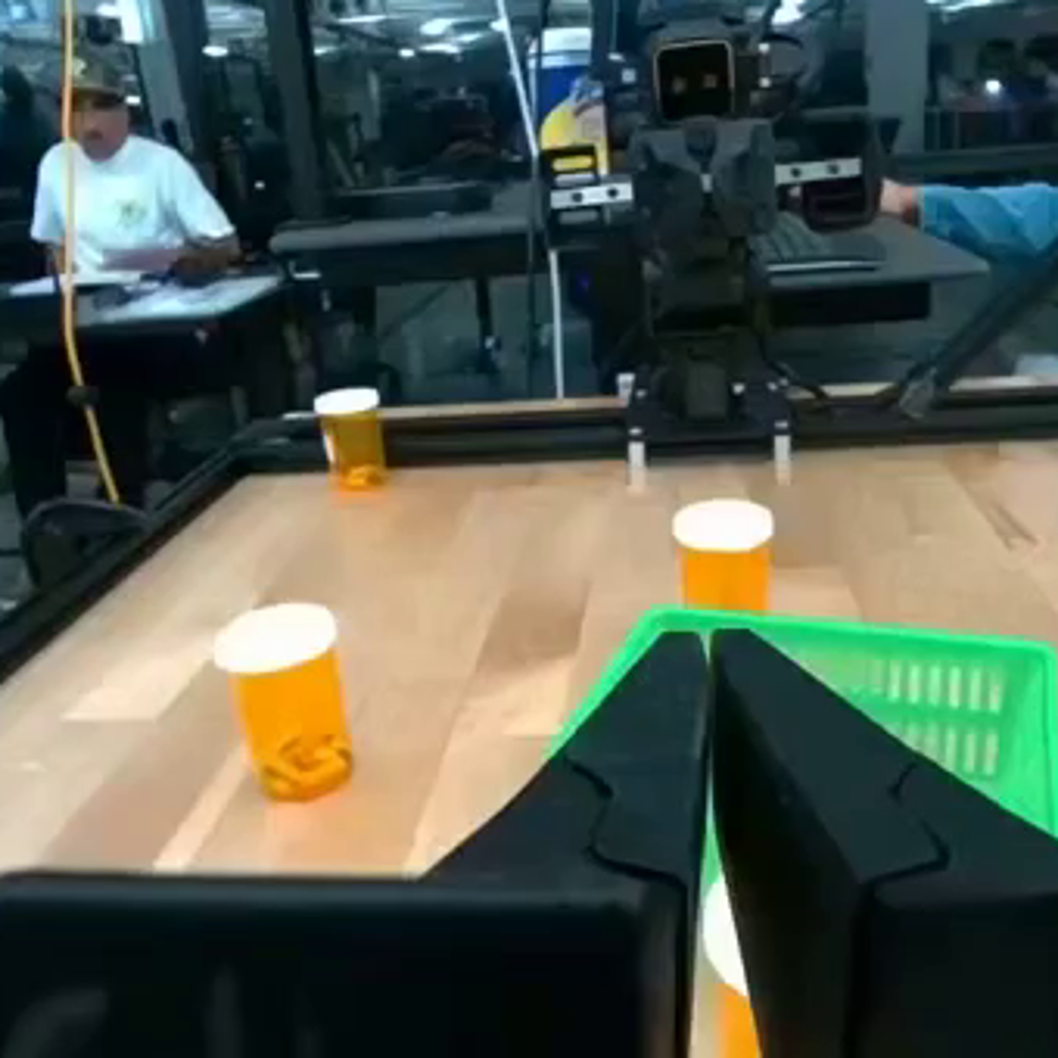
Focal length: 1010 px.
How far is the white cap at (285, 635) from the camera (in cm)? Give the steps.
Physical size ~ 4.6 cm
Edge pixels: (212, 654), (336, 623)
Size in pixels = sqrt((336 - 212)**2 + (654 - 623)**2) = 128 px
Distance from the camera = focal length * physical size / size in pixels = 1010 * 4.6 / 128 = 36.3 cm
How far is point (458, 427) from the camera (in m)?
0.804
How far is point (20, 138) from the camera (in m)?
3.251
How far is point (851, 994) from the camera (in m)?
0.064
